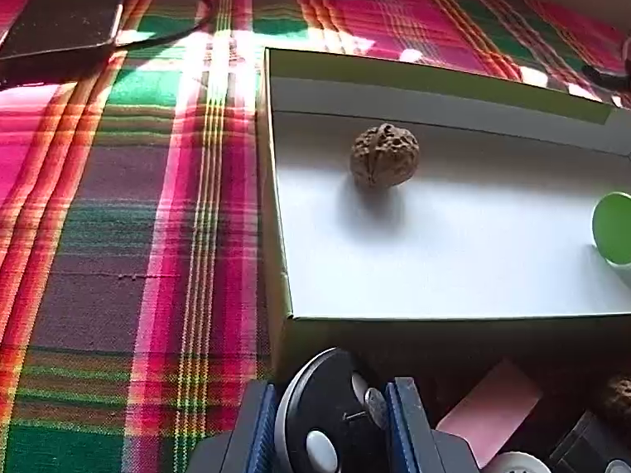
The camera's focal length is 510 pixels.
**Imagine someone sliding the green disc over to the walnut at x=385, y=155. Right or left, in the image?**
left

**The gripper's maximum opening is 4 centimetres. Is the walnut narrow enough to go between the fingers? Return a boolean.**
True

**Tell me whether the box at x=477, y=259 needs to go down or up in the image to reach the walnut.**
up

